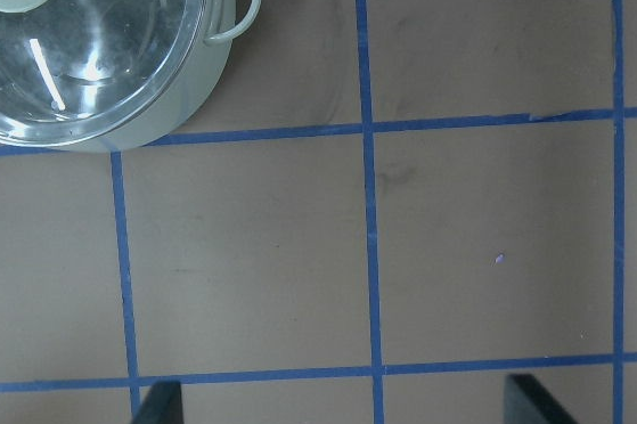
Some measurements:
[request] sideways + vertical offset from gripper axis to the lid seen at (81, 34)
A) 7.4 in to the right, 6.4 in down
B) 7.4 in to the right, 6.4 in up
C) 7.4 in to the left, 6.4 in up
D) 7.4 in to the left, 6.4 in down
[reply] C) 7.4 in to the left, 6.4 in up
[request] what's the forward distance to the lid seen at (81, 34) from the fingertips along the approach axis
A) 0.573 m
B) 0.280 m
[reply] B) 0.280 m
